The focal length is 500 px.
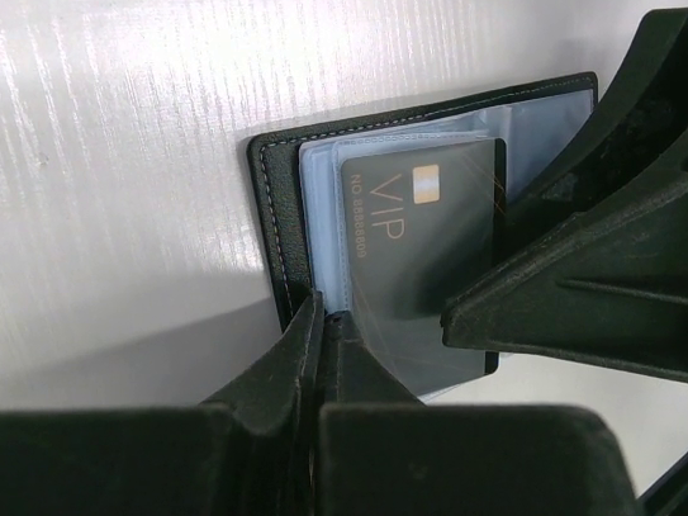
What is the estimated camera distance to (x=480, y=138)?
15.9cm

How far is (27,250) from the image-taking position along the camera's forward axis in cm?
11.2

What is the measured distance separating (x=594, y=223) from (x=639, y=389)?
0.20m

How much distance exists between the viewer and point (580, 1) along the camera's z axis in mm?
197

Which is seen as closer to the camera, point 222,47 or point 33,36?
point 33,36

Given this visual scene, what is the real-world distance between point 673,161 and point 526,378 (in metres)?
0.12

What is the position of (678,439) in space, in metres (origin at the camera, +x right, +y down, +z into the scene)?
(0.226, 0.123, 0.327)

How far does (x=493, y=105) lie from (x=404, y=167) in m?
0.05

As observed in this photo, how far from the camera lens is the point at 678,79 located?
0.15 meters

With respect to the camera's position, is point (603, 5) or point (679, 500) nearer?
point (603, 5)

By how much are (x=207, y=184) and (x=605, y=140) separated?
12.3 centimetres

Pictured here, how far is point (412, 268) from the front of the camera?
157 mm

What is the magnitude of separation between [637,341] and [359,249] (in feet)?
0.29

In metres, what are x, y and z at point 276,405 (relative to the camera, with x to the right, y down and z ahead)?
(-0.011, 0.023, 0.078)

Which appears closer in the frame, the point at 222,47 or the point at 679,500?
the point at 222,47

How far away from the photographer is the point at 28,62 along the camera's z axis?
107mm

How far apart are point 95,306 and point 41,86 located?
2.01 inches

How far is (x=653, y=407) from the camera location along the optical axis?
0.974 ft

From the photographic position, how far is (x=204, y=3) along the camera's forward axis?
0.403 feet

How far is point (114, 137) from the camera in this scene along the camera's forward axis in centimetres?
11.8

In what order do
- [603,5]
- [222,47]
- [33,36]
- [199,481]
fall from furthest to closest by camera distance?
[603,5] → [222,47] → [33,36] → [199,481]

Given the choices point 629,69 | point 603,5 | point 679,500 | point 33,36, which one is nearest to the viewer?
point 33,36

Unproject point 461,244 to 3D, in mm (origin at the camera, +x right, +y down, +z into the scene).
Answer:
(39, -5, 162)
